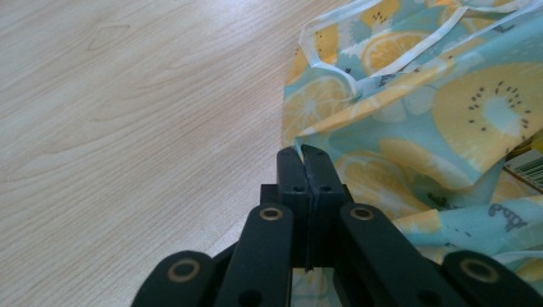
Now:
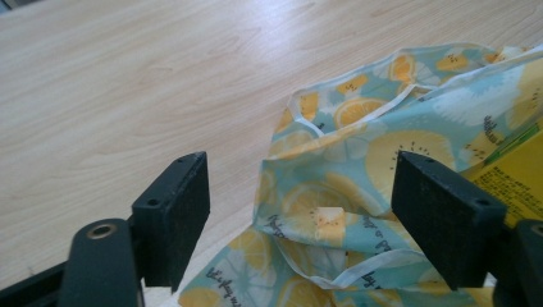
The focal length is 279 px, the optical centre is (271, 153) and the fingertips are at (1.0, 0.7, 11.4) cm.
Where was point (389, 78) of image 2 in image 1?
[427, 3]
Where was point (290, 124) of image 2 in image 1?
[305, 71]
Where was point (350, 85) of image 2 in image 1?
[378, 12]
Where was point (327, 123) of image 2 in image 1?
[353, 68]
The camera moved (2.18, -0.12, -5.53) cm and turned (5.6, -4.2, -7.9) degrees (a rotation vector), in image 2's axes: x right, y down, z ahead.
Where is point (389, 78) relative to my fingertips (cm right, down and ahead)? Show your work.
Same point in image 1: (427, 3)
Lens distortion: small
Without the rotation = (427, 3) rotated by (-5.6, 4.2, 7.9) degrees = (465, 54)
Shift in x = 465 − 389 = 76 px
Pixels from centre = 465 − 271 = 194 px
Depth = (focal length × move right − pixels from centre × move ahead) / shift = (279 × 2.18 − 194 × (-5.53)) / 76 = (608.22 − (-1072.82)) / 76 = 1681.04 / 76 = 22.1 cm
Right of the camera = (x − centre x) × depth / focal length = (389 − 271) × 22.1 / 279 = 9.3 cm
Down from the camera = (y − centre y) × depth / focal length = (78 − 153) × 22.1 / 279 = -5.9 cm
Offset = (right, down, depth) − fingertips = (9.3, -5.9, 22.1) − (1.0, 0.7, 11.4) = (8.3, -6.6, 10.7) cm
If I closed now, would that point be between the fingertips? no
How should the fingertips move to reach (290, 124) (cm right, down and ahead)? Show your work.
Same point in image 1: (305, 71)
Lens distortion: small
Without the rotation = (305, 71) rotated by (-5.6, 4.2, 7.9) degrees = (334, 106)
Shift in x = 334 − 290 = 44 px
Pixels from centre = 334 − 271 = 63 px
Depth = (focal length × move right − pixels from centre × move ahead) / shift = (279 × 2.18 − 63 × (-5.53)) / 44 = (608.22 − (-348.39)) / 44 = 956.61 / 44 = 21.7 cm
Right of the camera = (x − centre x) × depth / focal length = (290 − 271) × 21.7 / 279 = 1.5 cm
Down from the camera = (y − centre y) × depth / focal length = (124 − 153) × 21.7 / 279 = -2.3 cm
Offset = (right, down, depth) − fingertips = (1.5, -2.3, 21.7) − (1.0, 0.7, 11.4) = (0.5, -3.0, 10.3) cm
If I closed now, would that point be between the fingertips? no
